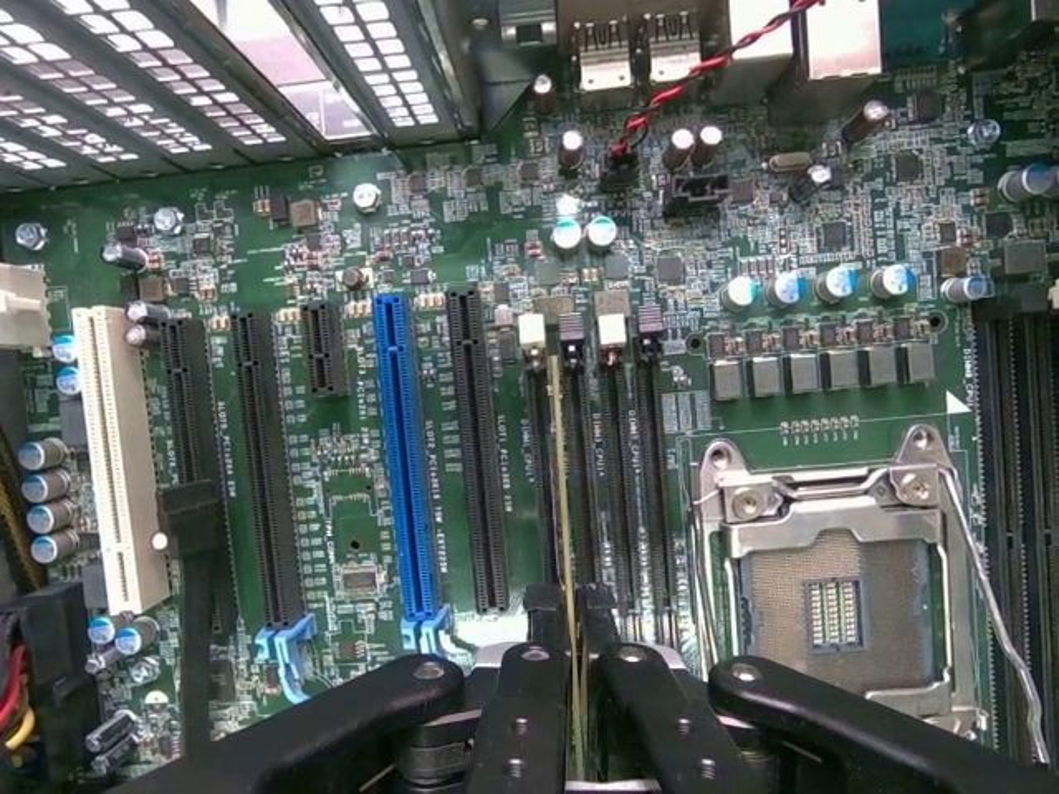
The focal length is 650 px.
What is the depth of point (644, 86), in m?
0.173
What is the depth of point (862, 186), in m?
0.179
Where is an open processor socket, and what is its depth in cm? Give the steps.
Pixel: (826, 602)
Edge pixels: (700, 598), (969, 578)
Apparent size = sqrt((969 - 700)**2 + (598 - 578)**2) = 270 px
Actual size ~ 7.5 cm
Depth = focal length * actual size / apparent size = 650 * 7.5 / 270 = 18.1 cm
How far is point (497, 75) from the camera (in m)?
0.175
